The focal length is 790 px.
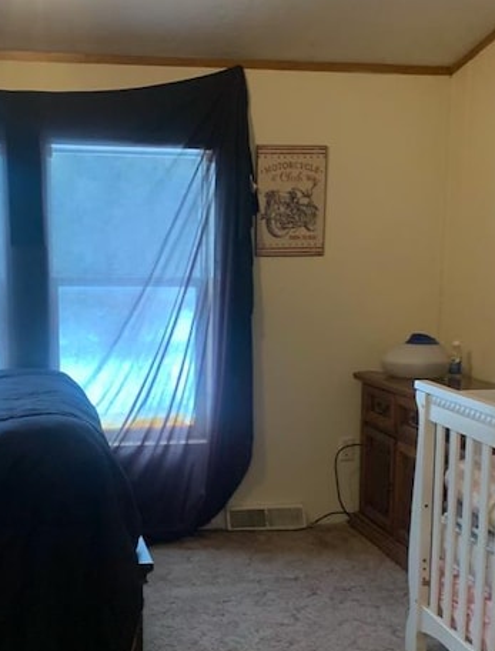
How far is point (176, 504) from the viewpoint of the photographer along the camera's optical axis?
3629 millimetres

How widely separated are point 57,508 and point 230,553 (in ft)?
5.12

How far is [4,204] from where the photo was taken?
3.47 metres

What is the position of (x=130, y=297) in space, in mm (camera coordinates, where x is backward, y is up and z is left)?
(-3612, 124, 536)

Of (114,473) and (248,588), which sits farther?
(248,588)

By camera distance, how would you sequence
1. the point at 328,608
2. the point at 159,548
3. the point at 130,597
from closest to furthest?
the point at 130,597 → the point at 328,608 → the point at 159,548

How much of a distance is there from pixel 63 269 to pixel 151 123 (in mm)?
752

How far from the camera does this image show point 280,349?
386 centimetres

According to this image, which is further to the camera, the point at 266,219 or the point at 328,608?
the point at 266,219

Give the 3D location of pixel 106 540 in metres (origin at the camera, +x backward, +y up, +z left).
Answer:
(-2.04, -0.57, 0.37)

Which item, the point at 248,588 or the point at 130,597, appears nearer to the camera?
the point at 130,597

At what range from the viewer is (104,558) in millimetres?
2035

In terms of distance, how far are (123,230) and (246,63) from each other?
37.1 inches

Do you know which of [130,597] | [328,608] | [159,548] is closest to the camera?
[130,597]

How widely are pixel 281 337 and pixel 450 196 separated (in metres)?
1.06

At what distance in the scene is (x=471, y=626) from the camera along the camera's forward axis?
221cm

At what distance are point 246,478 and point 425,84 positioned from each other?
206 centimetres

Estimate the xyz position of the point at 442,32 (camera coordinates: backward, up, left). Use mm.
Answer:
(-3623, 1254, -834)

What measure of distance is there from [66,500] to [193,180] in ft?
6.44

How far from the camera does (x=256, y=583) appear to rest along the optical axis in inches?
122

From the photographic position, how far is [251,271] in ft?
12.1

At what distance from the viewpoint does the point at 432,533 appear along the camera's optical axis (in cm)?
243

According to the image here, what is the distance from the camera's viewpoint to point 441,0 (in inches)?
132
